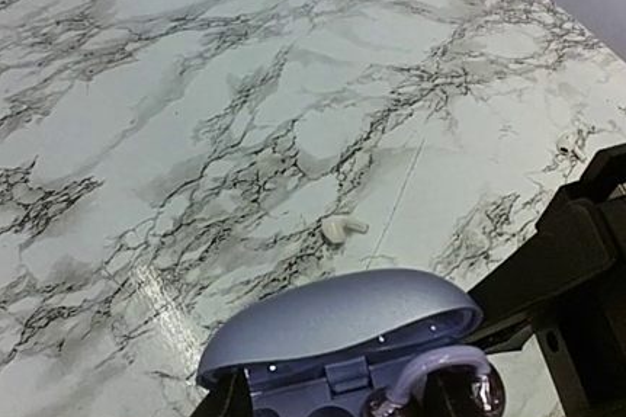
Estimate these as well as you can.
According to the camera on the gripper, do we move up or down to point at the lilac charging case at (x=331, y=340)?
=> Up in the wrist-cam view.
